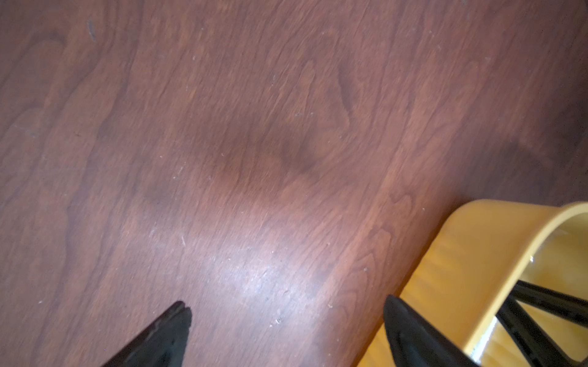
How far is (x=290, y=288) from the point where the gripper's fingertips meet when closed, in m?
0.071

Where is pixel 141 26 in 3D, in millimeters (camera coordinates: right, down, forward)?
(-83, -83, 114)

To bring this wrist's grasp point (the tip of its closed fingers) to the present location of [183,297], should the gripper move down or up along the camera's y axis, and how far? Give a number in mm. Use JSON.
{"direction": "down", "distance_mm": 23}

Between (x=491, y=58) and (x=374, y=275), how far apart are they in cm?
19.3

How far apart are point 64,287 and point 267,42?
0.626 feet

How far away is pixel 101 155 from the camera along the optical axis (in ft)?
0.394

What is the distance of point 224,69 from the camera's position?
12.6cm

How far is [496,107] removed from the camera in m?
0.175

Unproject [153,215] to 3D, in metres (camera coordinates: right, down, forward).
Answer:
(-0.088, 0.018, 0.132)

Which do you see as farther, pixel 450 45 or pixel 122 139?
pixel 450 45

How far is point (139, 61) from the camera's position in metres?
0.117

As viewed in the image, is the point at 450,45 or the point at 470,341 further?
the point at 450,45

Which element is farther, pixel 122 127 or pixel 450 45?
pixel 450 45

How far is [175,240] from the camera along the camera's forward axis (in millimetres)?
137

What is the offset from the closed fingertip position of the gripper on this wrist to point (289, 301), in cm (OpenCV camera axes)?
(-0.1, 3.6, 6.8)

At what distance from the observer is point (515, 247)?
0.411ft

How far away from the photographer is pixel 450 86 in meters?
0.163

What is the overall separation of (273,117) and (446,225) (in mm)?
166

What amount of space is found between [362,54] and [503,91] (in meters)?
0.135

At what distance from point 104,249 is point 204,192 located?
0.069 m

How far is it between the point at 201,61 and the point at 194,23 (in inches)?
0.77

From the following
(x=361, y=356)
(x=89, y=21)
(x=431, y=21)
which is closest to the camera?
(x=89, y=21)

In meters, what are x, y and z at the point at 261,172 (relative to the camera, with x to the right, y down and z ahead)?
(-0.020, -0.008, 0.142)

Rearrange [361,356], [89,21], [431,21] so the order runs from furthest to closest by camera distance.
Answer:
[361,356] > [431,21] > [89,21]

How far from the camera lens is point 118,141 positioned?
121 mm

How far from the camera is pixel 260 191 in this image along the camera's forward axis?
5.66 inches

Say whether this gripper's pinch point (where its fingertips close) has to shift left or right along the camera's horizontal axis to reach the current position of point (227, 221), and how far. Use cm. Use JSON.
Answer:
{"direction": "left", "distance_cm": 4.4}
